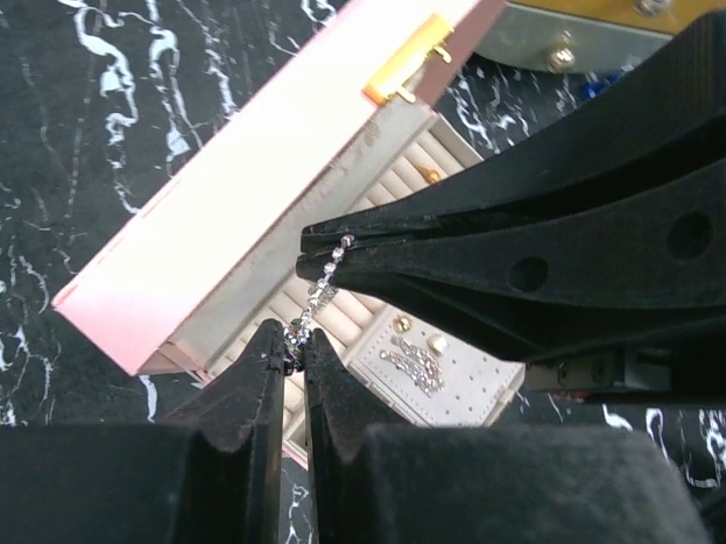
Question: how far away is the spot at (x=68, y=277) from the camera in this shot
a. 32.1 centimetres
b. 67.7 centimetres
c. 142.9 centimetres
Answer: a

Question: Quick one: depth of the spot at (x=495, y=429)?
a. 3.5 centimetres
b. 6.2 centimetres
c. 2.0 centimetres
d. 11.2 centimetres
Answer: a

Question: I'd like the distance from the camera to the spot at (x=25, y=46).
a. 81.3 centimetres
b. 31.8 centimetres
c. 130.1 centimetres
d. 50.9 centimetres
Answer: b

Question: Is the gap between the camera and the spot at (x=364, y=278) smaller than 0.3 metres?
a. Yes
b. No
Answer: a

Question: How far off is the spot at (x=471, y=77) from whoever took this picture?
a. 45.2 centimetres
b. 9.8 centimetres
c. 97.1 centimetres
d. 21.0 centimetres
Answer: a

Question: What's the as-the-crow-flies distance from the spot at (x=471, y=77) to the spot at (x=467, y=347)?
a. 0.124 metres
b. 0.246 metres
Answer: b

